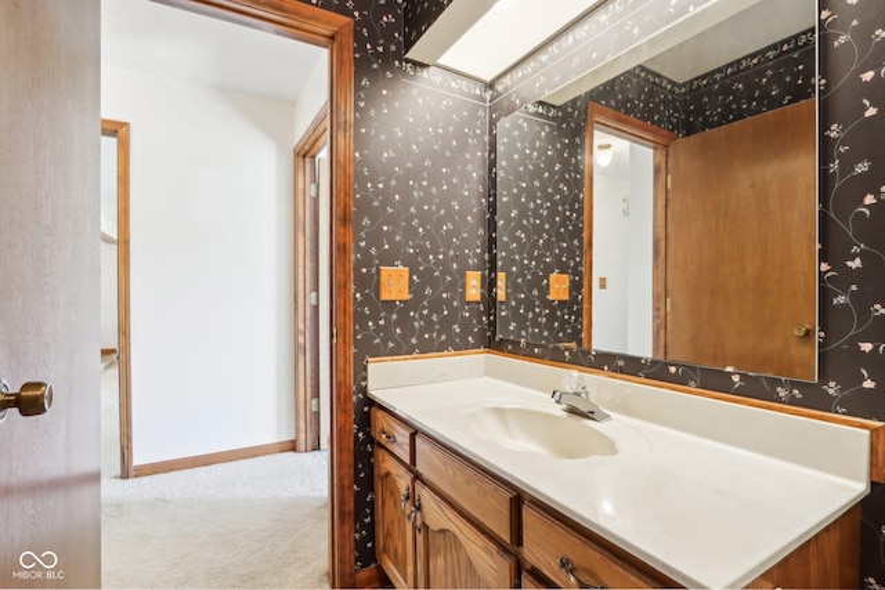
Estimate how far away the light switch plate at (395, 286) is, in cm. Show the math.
Edge pixels: (394, 266), (394, 301)
Physical size ≈ 13.4 cm
Size in pixels = 301 - 266 = 35 px
Focal length ≈ 410 px
Distance from the camera = focal length * physical size / size in pixels = 410 * 13.4 / 35 = 157.0 cm
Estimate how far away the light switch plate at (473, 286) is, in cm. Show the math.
Edge pixels: (473, 270), (473, 302)
Physical size ≈ 13.5 cm
Size in pixels = 302 - 270 = 32 px
Distance from the camera = focal length * physical size / size in pixels = 410 * 13.5 / 32 = 173.0 cm
